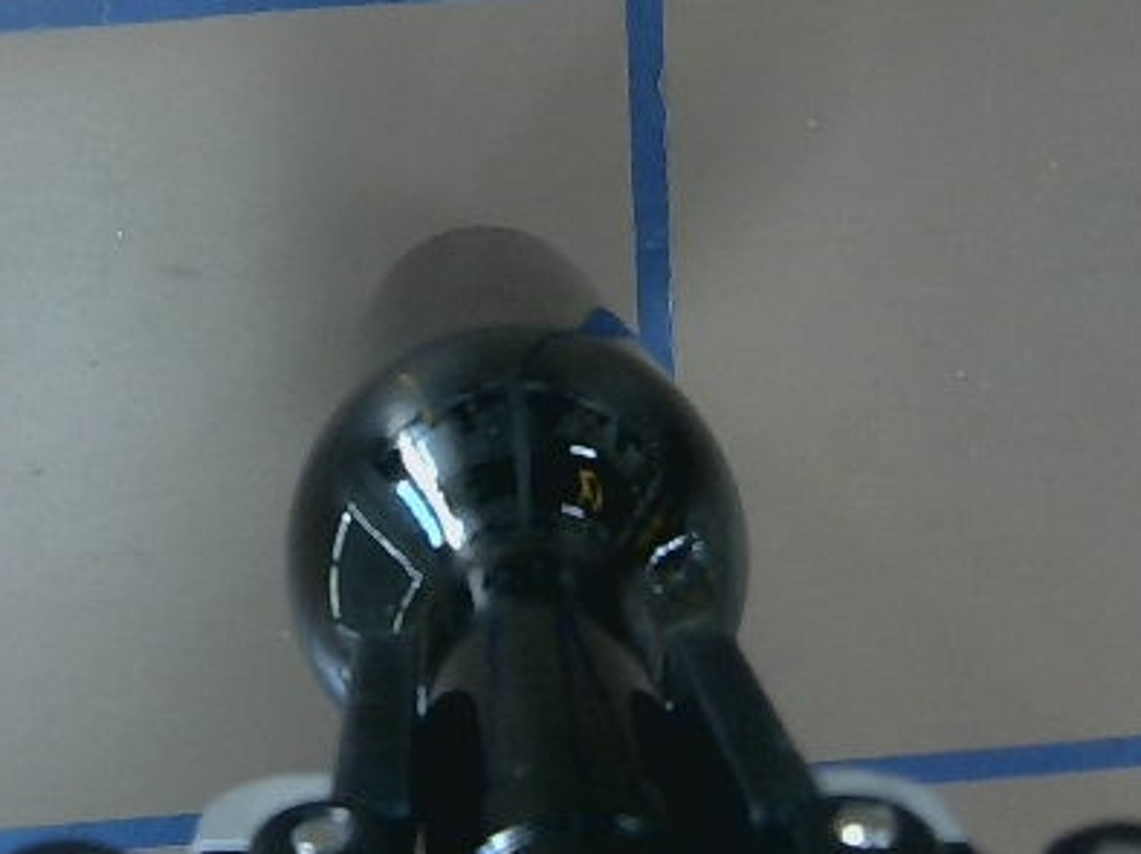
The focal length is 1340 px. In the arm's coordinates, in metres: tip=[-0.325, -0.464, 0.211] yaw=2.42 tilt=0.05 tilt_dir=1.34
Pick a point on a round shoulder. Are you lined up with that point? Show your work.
Round shoulder: at (508, 496)
Spot straight below the gripper: (468, 327)
Error right in the image: about -0.002 m
Error up in the image: about 0.016 m (measured in the arm's xy plane; from this camera angle, the point appears below the landing spot)
Image right, in the arm's axes = (cos(yaw), sin(yaw)) = (cos(2.42), sin(2.42)) = (-0.751, 0.661)
Image up, in the arm's axes = (-sin(yaw), cos(yaw)) = (-0.661, -0.751)
Move = error right * image right + error up * image up = -0.002 * (-0.751, 0.661) + 0.016 * (-0.661, -0.751) = (-0.009, -0.013) m
Goal = tip + move = (-0.325, -0.464) + (-0.009, -0.013) = (-0.334, -0.477) m
Length of the move = sqrt((-0.009)^2 + (-0.013)^2) = 0.016 m
Lined up (within 0.02 m)? 0.016 < 0.02, so yes
